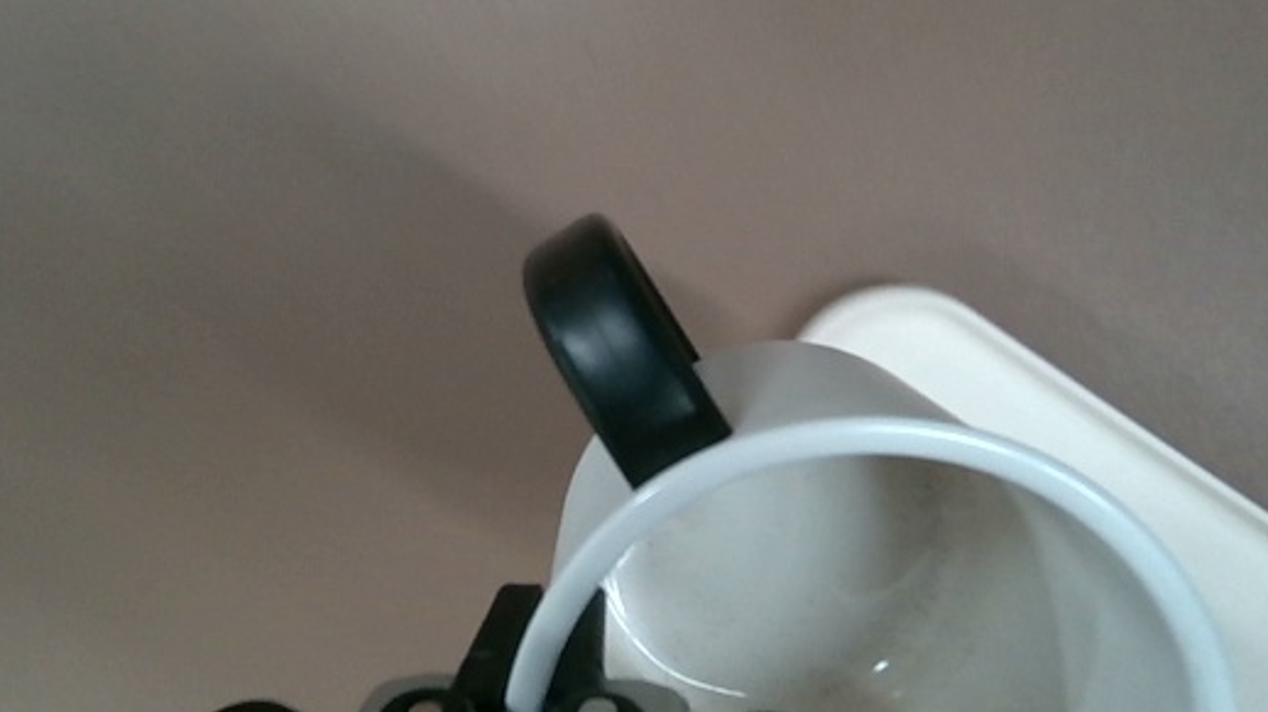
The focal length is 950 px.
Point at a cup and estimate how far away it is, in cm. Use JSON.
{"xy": [889, 649], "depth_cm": 19.6}
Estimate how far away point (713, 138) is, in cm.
29.7
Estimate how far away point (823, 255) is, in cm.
29.6
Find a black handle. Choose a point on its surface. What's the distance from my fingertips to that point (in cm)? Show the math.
Where the fingertips would meet: pixel (543, 674), depth ≈ 16.4 cm
Black handle: pixel (620, 343), depth ≈ 12.3 cm
Forward = object depth − fingertip depth = 12.3 − 16.4 = -4.1 cm
Right of the fingertips ≈ 1.3 cm
Down from the fingertips ≈ -5.9 cm
Distance = √(forward² + right² + down²) = √((-4.1)² + 1.3² + (-5.9)²) = 7.3 cm
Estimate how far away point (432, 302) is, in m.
0.318
